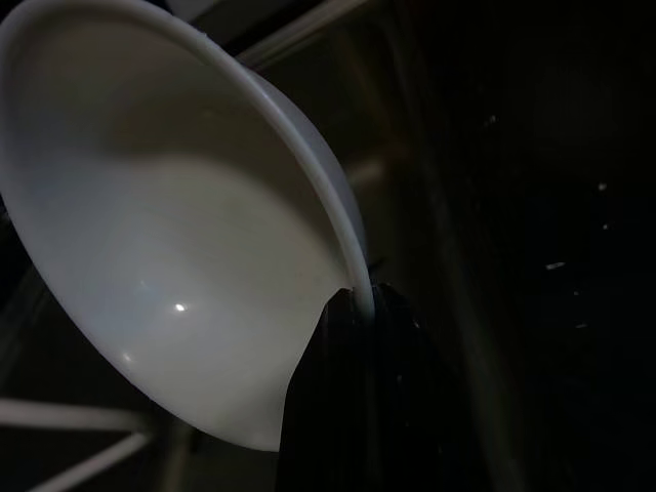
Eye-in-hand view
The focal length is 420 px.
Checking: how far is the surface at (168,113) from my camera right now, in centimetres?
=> About 12.5cm.
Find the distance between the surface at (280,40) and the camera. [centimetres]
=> About 43.8cm.
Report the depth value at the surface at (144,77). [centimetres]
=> About 11.2cm.
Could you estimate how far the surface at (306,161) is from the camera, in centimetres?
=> About 7.6cm.
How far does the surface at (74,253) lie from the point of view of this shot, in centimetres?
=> About 15.5cm.
